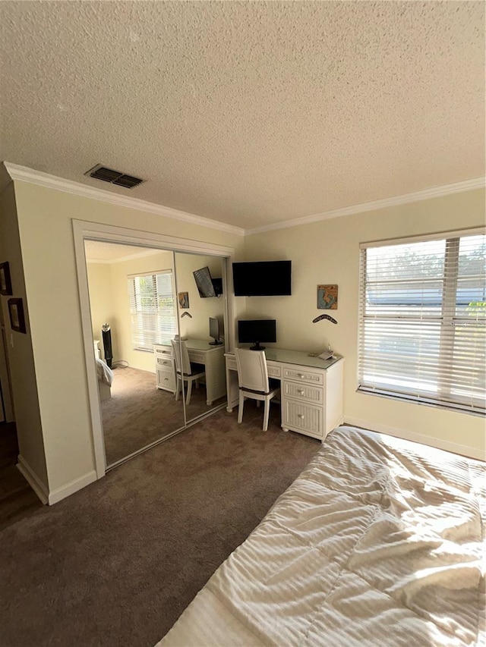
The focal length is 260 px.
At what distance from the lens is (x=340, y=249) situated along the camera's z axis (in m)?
3.09

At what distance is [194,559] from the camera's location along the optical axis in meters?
1.63

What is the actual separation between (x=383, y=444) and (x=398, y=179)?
7.00 feet

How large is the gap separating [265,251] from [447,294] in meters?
2.17

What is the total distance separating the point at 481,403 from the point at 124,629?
3115 millimetres

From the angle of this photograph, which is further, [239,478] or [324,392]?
[324,392]

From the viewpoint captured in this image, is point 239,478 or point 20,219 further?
point 239,478

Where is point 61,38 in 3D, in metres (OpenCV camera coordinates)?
(-0.65, -1.03, 0.95)

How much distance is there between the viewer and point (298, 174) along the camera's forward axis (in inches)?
83.7

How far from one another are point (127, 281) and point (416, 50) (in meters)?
2.56

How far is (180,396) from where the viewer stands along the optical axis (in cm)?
318

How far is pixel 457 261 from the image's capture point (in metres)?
2.48

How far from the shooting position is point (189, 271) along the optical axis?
10.5 ft

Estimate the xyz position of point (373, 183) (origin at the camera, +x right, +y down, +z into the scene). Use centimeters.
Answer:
(116, -124, 235)

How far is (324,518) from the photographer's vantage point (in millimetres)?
1105

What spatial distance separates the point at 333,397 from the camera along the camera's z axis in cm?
297

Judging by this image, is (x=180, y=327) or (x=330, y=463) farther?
(x=180, y=327)

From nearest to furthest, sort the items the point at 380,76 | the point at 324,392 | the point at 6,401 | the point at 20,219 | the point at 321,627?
the point at 321,627, the point at 380,76, the point at 20,219, the point at 324,392, the point at 6,401

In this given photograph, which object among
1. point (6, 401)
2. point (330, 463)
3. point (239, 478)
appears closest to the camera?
point (330, 463)

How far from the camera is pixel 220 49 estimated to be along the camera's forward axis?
3.35 feet

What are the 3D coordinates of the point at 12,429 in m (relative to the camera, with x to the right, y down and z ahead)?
(-2.84, 1.31, 3.25)

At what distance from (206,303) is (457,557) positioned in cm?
304

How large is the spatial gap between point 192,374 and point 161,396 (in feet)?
1.46
